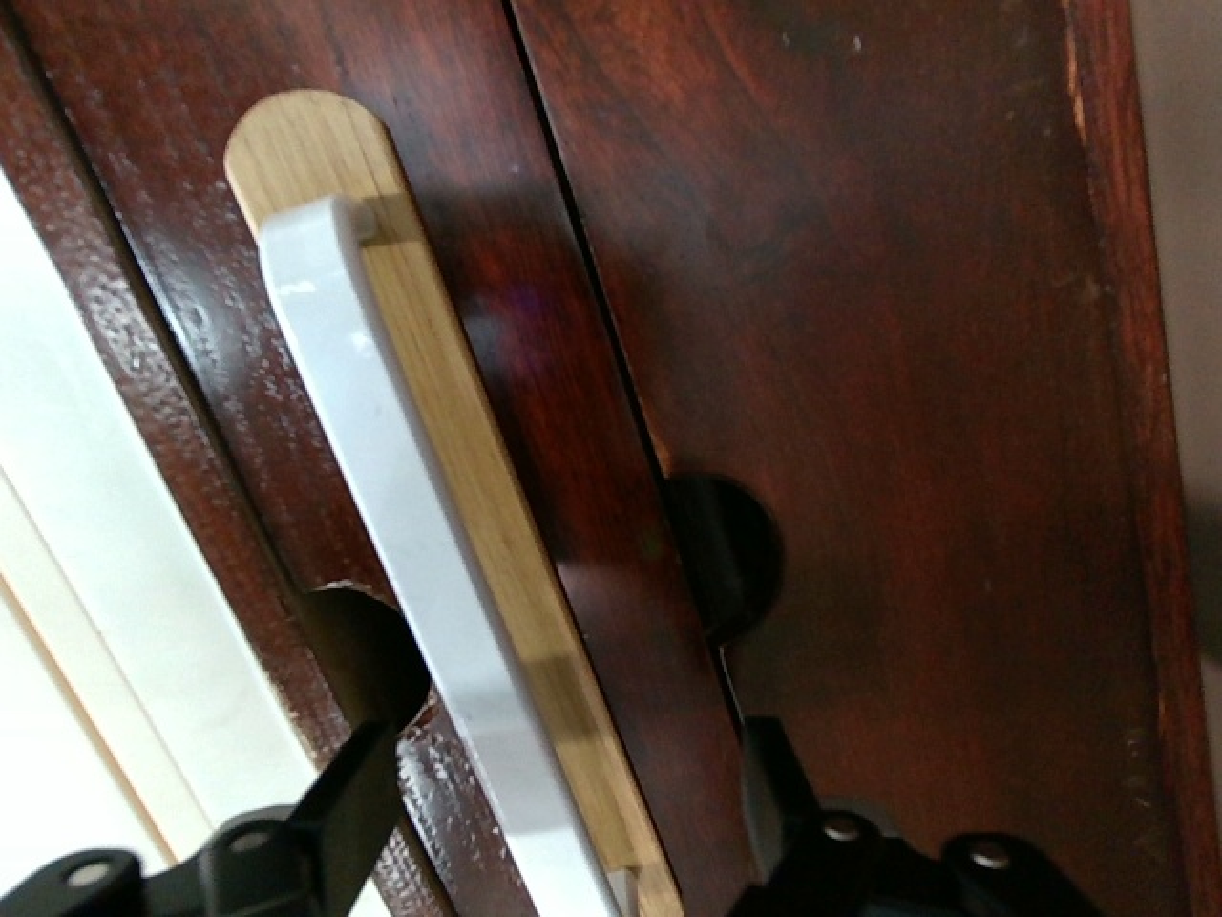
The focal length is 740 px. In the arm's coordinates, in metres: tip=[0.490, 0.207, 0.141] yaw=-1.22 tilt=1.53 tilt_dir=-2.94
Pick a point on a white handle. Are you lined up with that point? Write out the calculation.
White handle: pixel (382, 459)
Where the gripper would land if lowered vertically: (866, 607)
Gap right in the image ~ -0.060 m
Gap up in the image ~ 0.044 m
Image right, in the arm's axes = (cos(yaw), sin(yaw)) = (cos(-1.22), sin(-1.22)) = (0.344, -0.939)
Image up, in the arm's axes = (-sin(yaw), cos(yaw)) = (0.939, 0.344)
Move = gap right * image right + gap up * image up = -0.060 * (0.344, -0.939) + 0.044 * (0.939, 0.344) = (0.021, 0.071) m
New position = tip + move = (0.490, 0.207) + (0.021, 0.071) = (0.511, 0.278) m
Distance to move = sqrt(0.021**2 + 0.071**2) = 0.074 m
Lined up (within 0.02 m)? 0.074 >= 0.02, so no
